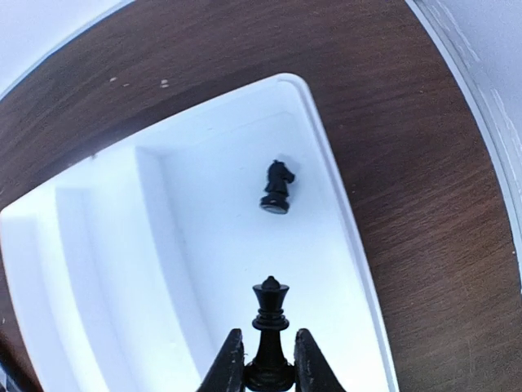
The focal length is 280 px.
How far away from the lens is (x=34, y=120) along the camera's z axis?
22.2cm

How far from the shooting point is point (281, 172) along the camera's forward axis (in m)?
0.168

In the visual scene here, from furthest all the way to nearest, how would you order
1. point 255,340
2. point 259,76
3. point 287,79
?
point 259,76
point 255,340
point 287,79

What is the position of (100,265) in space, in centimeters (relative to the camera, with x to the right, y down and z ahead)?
(-12.7, 5.6, 18.4)

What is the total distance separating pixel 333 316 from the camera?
0.520 feet

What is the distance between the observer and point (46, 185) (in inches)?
6.33

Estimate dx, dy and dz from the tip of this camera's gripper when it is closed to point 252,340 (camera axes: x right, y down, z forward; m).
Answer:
(-0.010, 0.041, 0.071)

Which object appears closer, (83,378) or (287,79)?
(287,79)

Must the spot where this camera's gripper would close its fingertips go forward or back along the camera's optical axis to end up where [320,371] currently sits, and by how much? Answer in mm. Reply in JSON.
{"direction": "back", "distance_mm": 28}

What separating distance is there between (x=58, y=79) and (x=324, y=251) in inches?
12.28

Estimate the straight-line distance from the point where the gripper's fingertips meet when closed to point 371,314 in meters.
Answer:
0.059

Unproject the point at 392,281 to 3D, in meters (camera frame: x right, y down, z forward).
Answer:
(0.081, 0.056, 0.158)

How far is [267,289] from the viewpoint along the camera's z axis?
0.276ft

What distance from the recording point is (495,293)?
14.6cm

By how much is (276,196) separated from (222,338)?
0.101 meters

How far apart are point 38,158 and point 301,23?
0.279 meters

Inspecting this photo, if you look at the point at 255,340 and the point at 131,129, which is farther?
the point at 131,129

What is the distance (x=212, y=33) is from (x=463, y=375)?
1.105ft

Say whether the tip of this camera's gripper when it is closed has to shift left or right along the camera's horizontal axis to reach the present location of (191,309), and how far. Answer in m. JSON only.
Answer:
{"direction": "left", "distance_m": 0.051}

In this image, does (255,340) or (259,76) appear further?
(259,76)

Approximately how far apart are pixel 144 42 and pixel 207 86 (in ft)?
0.295

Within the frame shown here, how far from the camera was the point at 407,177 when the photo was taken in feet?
0.542

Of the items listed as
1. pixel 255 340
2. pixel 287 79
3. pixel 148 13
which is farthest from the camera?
pixel 148 13

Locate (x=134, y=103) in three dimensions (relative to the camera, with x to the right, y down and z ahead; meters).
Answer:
(-0.107, -0.074, 0.201)

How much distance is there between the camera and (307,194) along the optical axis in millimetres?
170

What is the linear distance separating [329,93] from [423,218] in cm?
10.6

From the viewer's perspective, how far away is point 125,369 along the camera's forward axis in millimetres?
172
